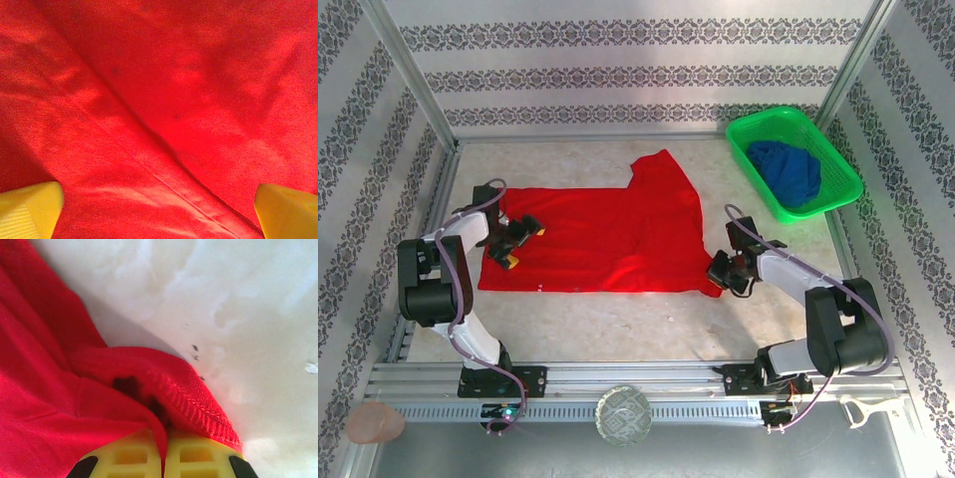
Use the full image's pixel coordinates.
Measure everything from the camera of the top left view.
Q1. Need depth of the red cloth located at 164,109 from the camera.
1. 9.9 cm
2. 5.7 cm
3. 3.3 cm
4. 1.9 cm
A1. 1. 9.9 cm

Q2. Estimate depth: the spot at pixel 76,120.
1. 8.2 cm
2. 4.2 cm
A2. 1. 8.2 cm

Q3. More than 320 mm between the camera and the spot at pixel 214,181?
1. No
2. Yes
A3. 1. No

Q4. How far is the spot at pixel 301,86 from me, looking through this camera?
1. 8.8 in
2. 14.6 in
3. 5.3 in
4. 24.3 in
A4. 3. 5.3 in

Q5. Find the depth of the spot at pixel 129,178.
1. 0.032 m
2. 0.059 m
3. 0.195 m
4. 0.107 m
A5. 4. 0.107 m

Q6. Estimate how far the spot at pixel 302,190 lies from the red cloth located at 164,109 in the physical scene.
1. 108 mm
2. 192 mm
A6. 2. 192 mm

